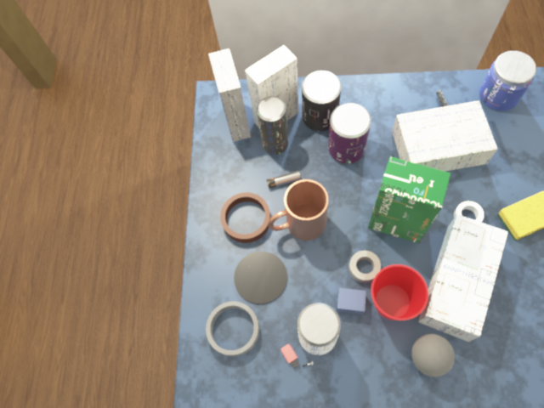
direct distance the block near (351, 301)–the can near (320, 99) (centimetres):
37.0
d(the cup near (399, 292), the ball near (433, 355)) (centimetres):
13.3
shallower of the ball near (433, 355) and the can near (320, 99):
ball
